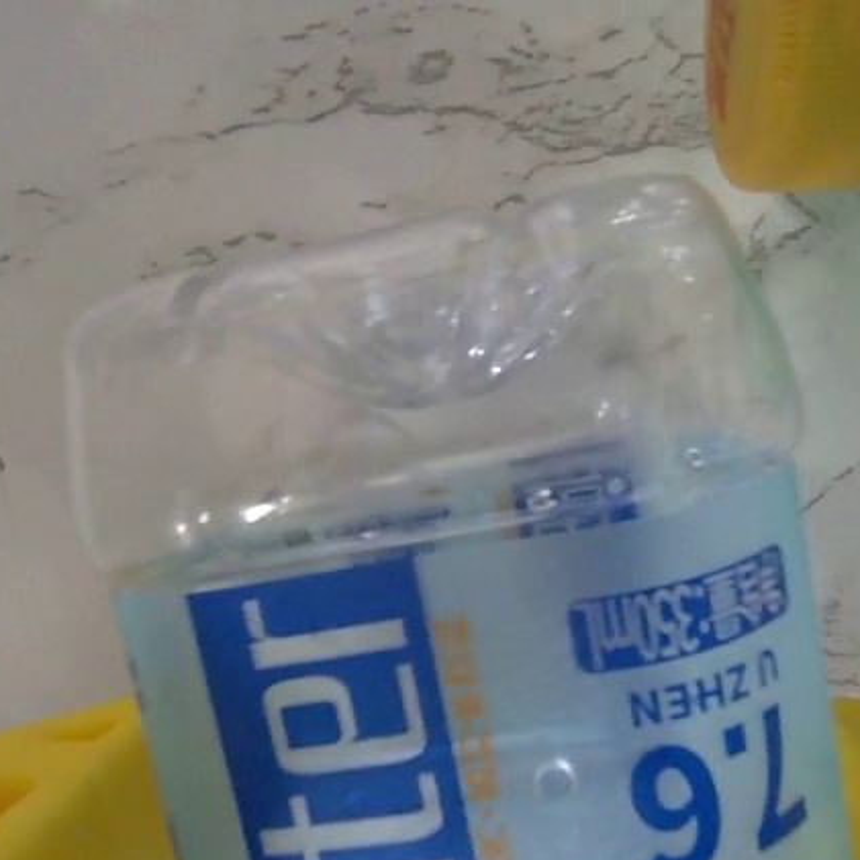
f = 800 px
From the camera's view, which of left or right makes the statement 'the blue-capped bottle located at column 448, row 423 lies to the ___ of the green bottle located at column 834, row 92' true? left
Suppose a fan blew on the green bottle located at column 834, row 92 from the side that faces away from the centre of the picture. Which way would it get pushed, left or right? left
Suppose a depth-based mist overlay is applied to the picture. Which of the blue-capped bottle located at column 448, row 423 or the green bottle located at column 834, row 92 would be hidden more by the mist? the blue-capped bottle
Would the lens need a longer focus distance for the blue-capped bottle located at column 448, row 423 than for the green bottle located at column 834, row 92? yes
